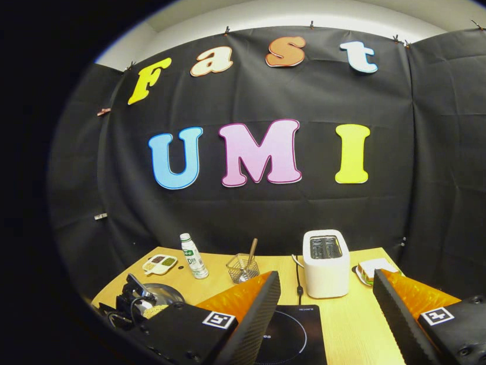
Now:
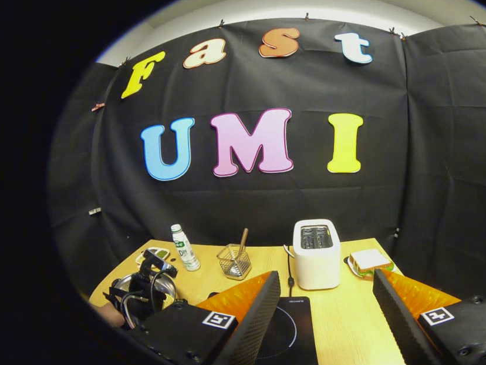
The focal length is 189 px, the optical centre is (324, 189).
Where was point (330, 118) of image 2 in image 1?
[338, 129]
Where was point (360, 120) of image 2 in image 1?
[366, 131]
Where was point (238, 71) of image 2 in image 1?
[245, 80]
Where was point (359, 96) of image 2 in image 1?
[365, 106]
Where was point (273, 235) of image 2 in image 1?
[282, 245]
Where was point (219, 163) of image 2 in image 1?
[227, 173]
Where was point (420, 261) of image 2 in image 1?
[427, 270]
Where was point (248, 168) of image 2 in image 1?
[257, 179]
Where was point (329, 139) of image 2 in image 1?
[337, 150]
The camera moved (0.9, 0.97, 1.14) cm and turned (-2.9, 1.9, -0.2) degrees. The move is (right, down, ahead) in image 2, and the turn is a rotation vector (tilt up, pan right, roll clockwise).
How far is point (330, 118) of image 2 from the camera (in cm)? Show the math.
In image 1: (338, 129)
Lens distortion: too large to triangulate
Depth by eye ≈ 81.9 cm
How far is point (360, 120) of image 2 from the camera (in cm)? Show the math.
In image 1: (366, 131)
Lens distortion: too large to triangulate
Depth by eye ≈ 85.4 cm
